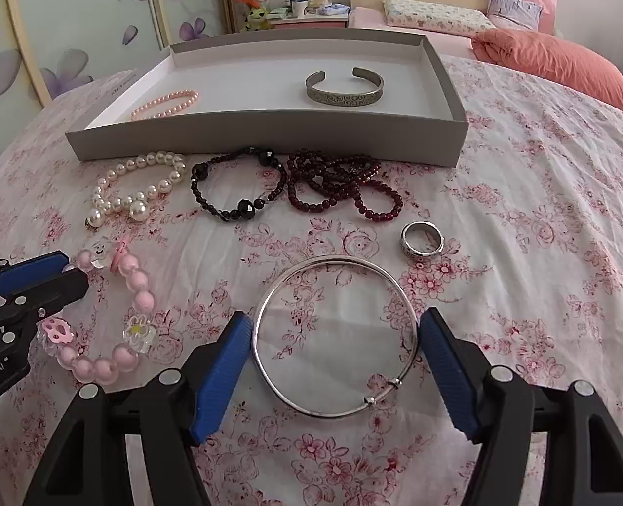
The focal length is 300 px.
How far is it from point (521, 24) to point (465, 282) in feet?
7.12

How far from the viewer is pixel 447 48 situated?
1.05 metres

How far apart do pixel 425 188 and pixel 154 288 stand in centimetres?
15.6

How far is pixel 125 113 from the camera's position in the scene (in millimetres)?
258

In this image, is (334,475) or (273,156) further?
(273,156)

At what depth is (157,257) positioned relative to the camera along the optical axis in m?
0.15

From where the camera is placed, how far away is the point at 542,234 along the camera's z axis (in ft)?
0.45

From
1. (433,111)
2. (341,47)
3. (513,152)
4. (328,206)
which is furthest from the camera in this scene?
(341,47)

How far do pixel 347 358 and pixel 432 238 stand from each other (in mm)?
72

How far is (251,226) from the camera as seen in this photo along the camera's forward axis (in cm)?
15.6

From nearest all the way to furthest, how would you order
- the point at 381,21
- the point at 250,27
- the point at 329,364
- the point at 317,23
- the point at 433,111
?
1. the point at 329,364
2. the point at 433,111
3. the point at 381,21
4. the point at 317,23
5. the point at 250,27

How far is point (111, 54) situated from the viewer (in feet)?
2.76

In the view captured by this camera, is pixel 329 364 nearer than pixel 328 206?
Yes

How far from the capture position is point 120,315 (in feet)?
0.43

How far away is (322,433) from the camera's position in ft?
0.32

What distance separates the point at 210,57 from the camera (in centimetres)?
30.6

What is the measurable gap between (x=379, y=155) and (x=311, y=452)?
15.8cm

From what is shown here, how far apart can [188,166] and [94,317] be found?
11.6 cm

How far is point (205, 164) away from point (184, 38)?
168.1 cm

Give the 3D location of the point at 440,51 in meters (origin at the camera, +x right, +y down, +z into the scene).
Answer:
(0.548, -0.883, 1.029)

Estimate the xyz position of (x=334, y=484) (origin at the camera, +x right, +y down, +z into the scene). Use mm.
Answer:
(6, 84, 86)

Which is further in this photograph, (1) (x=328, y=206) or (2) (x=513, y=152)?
(2) (x=513, y=152)

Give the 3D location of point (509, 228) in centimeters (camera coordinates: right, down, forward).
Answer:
(10.9, -1.2, 14.2)
